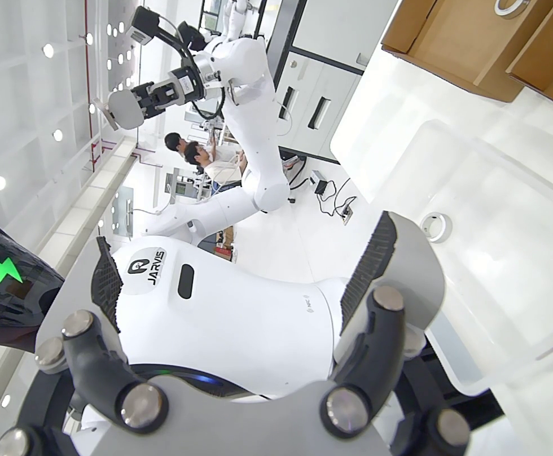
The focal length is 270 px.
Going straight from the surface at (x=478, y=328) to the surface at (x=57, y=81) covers 5.55 m.
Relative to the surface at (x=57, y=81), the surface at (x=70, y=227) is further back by 0.70 m.
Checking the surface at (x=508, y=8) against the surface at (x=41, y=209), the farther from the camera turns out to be the surface at (x=41, y=209).
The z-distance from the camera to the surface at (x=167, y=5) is 4.32 m.
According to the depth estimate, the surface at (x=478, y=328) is 0.37 m from the camera.
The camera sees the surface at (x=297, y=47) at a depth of 0.89 m.
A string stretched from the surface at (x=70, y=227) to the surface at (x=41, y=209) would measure 0.55 m.
